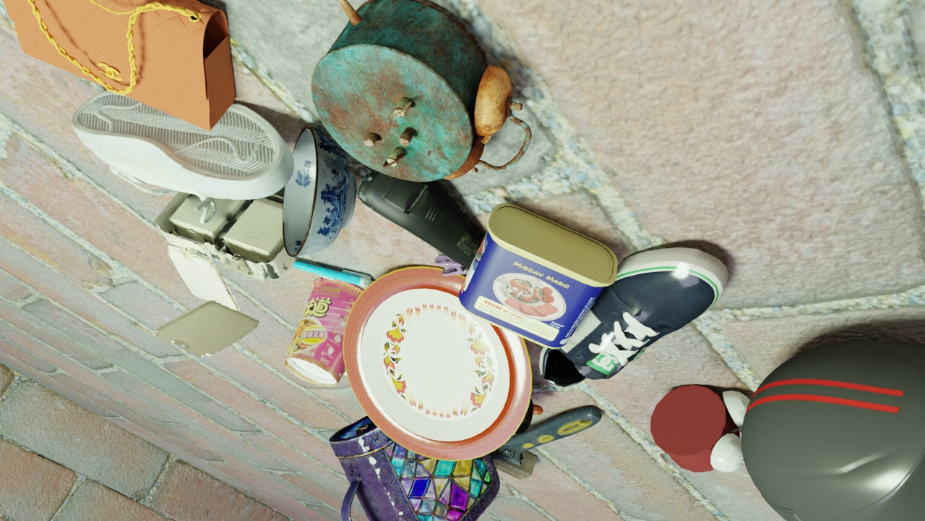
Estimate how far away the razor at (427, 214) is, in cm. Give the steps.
Edges: (365, 175), (478, 248)
Real size parallel to the image plane ≈ 12.2 cm
Apparent size = √((478 − 365)² + (248 − 175)²) = 135 px
Focal length ≈ 660 px
Depth = focal length × real size / apparent size = 660 × 12.2 / 135 = 59.6 cm
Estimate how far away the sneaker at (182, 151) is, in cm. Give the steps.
Edges: (78, 136), (291, 156)
Real size parallel to the image plane ≈ 20.0 cm
Apparent size = √((291 − 78)² + (156 − 136)²) = 214 px
Depth = focal length × real size / apparent size = 660 × 20.0 / 214 = 61.7 cm
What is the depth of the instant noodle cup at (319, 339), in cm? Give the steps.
Edges: (338, 280), (310, 383)
Real size parallel to the image plane ≈ 13.2 cm
Apparent size = √((338 − 310)² + (383 − 280)²) = 107 px
Depth = focal length × real size / apparent size = 660 × 13.2 / 107 = 81.4 cm
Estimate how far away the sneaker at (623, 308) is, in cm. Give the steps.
Edges: (541, 373), (712, 255)
Real size parallel to the image plane ≈ 19.1 cm
Apparent size = √((712 − 541)² + (373 − 255)²) = 208 px
Depth = focal length × real size / apparent size = 660 × 19.1 / 208 = 60.6 cm
